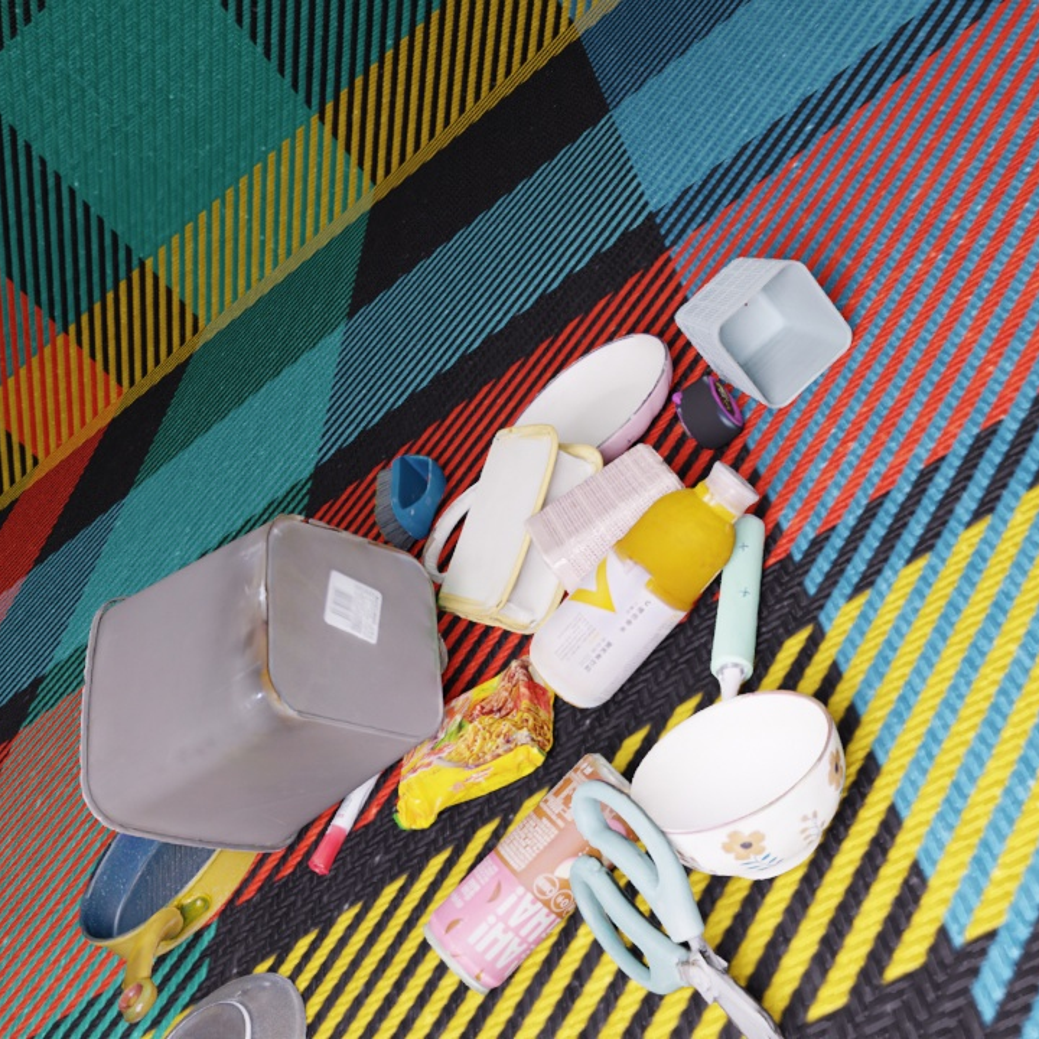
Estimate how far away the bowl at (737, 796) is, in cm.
69.8
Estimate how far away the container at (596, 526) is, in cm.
97.3
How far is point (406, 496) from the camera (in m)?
1.33
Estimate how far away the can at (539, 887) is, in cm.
78.4
